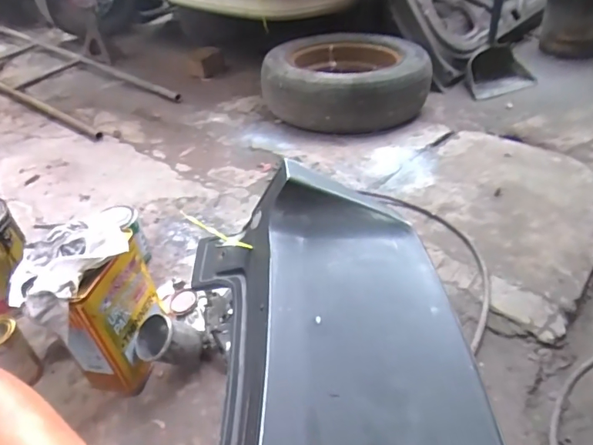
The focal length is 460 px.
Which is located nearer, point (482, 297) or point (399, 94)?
point (482, 297)

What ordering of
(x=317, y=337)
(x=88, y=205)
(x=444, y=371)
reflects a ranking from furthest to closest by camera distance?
1. (x=88, y=205)
2. (x=317, y=337)
3. (x=444, y=371)

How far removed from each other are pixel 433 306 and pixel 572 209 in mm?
933

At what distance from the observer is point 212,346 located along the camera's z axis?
880 millimetres

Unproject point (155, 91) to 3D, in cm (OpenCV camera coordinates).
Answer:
(-54.9, -51.3, 180.4)

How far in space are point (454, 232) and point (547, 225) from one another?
0.213m

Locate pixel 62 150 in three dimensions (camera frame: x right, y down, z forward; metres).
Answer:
(-0.787, -0.242, 1.556)

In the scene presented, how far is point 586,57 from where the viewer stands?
1.890 meters

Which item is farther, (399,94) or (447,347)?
(399,94)

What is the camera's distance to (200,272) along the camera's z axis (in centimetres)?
52.5

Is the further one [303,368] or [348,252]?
[348,252]

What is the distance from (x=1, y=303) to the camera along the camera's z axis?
95.8cm

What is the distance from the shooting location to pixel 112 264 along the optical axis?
2.357 ft

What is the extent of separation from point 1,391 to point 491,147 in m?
1.364

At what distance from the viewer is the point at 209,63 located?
193.4cm

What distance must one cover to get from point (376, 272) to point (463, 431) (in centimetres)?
14.5

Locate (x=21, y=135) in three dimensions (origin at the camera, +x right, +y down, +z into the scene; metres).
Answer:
(-1.011, -0.322, 1.702)

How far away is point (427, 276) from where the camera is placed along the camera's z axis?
37.9cm

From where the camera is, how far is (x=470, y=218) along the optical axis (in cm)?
112.4

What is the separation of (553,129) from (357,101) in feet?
2.204

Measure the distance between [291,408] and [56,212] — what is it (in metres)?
1.198

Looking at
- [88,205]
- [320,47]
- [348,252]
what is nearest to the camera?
[348,252]

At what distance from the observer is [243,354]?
406 mm
